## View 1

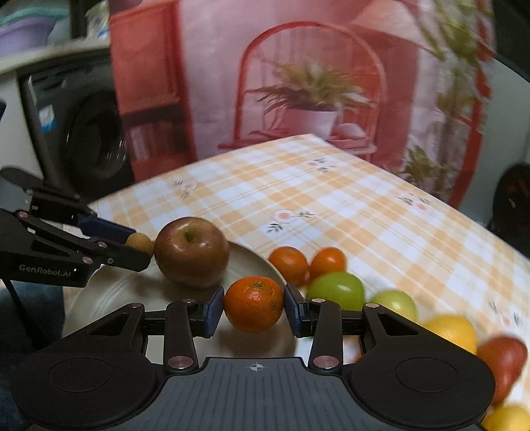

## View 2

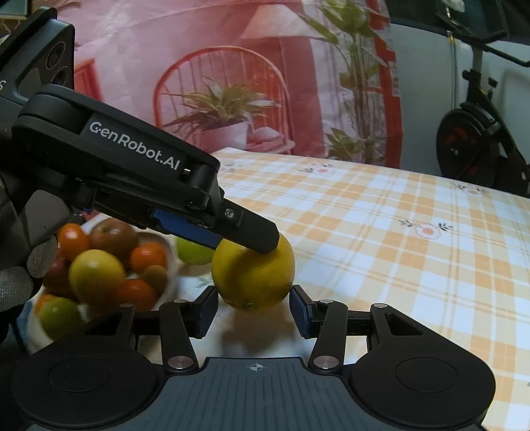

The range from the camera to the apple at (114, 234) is 235 mm.
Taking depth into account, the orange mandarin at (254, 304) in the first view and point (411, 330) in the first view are 84 mm apart.
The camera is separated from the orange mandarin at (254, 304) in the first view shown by 130 mm.
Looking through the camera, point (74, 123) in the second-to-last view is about 673 mm away.
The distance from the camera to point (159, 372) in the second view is 53 mm.
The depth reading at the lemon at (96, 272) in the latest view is 185 mm.
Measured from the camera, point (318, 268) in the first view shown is 210 mm away.
